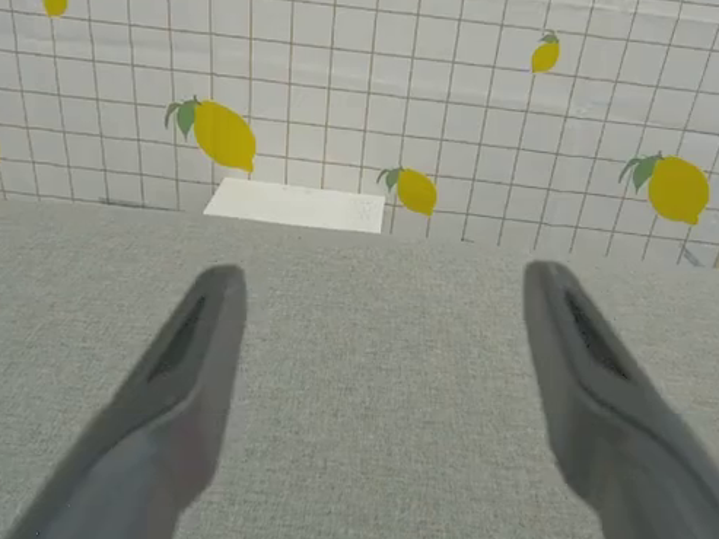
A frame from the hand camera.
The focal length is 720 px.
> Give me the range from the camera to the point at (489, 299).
About 36.9 cm.
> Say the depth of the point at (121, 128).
I'd estimate 92.2 cm.
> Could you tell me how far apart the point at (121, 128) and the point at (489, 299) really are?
About 70.2 cm apart.
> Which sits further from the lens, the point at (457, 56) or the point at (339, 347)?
The more distant is the point at (457, 56).
